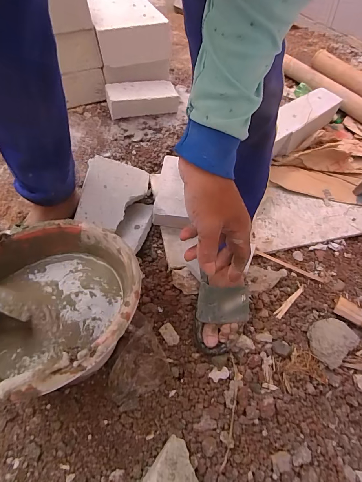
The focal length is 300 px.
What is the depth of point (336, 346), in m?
0.588
